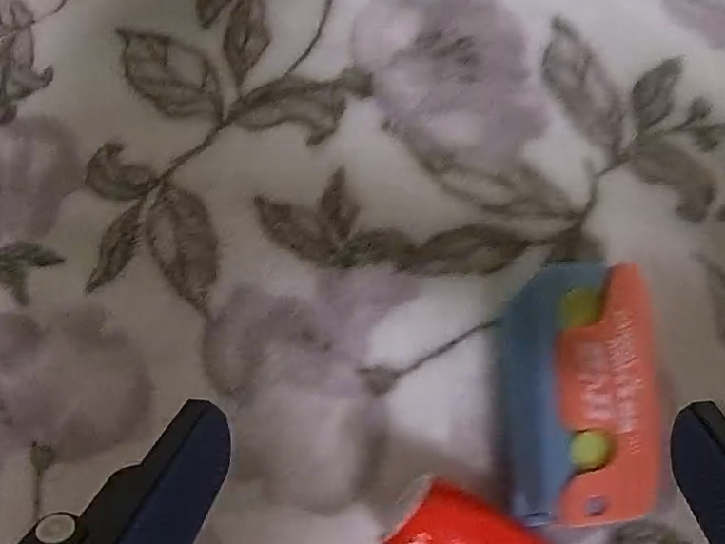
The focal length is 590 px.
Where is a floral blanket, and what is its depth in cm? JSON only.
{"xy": [103, 93], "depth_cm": 16.5}
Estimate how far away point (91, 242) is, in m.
0.150
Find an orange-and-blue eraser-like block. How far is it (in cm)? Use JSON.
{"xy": [578, 339], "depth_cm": 14.5}
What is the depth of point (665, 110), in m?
0.195
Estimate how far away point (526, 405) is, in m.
0.143
